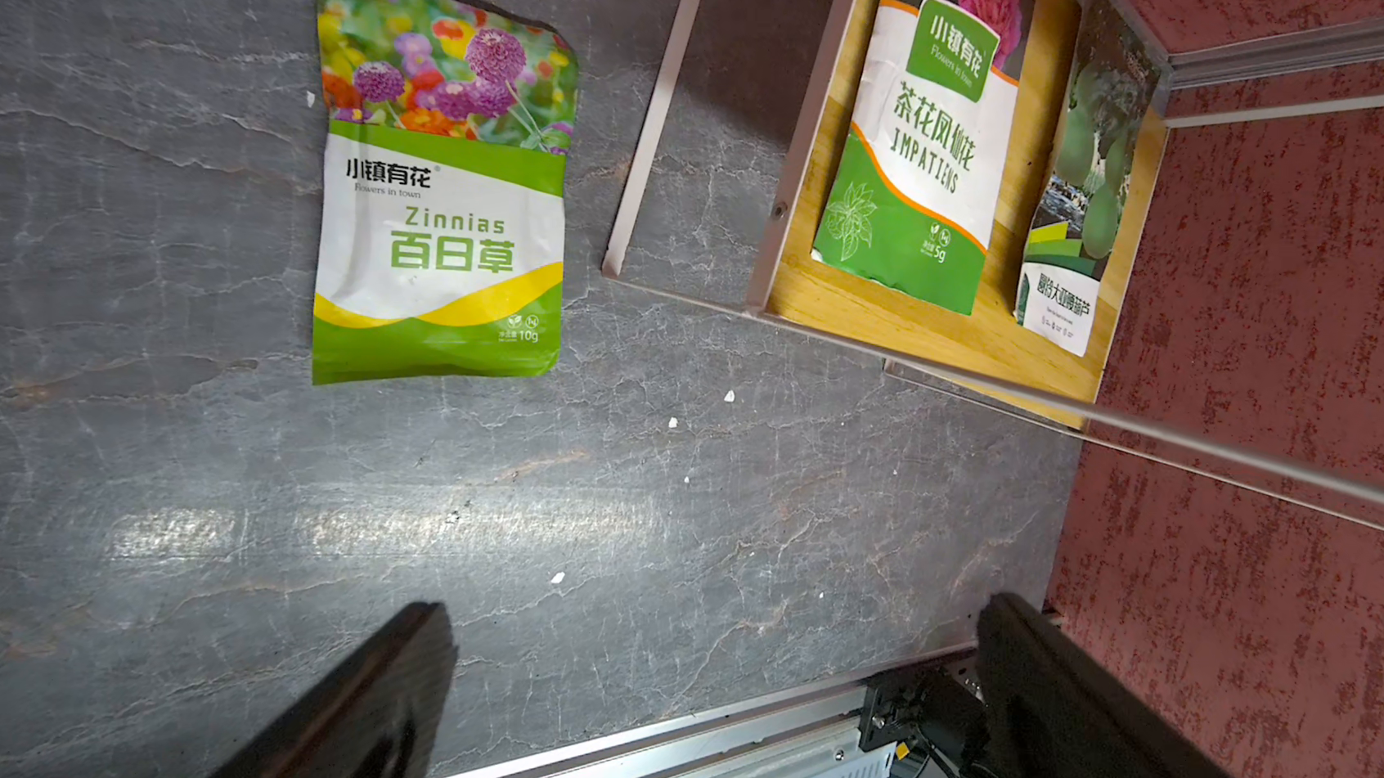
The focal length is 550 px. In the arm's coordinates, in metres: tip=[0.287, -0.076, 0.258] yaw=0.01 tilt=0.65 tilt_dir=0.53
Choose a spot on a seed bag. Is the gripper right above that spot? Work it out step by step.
Seed bag: pixel (448, 82)
Where the gripper would land: (466, 349)
Offset right in the image ≈ 0.001 m
Offset up in the image ≈ 0.126 m
Image right, in the arm's axes = (cos(yaw), sin(yaw)) = (cos(0.01), sin(0.01)) = (1.000, 0.010)
Image up, in the arm's axes = (-sin(yaw), cos(yaw)) = (-0.010, 1.000)
Move = offset right · image right + offset up · image up = 0.001 · (1.000, 0.010) + 0.126 · (-0.010, 1.000) = (0.000, 0.126) m
Goal = tip + move = (0.287, -0.076) + (0.000, 0.126) = (0.287, 0.050) m
Length of the move = √(0.000² + 0.126²) = 0.126 m
Lined up (within 0.02 m)? 0.126 ≥ 0.02, so no
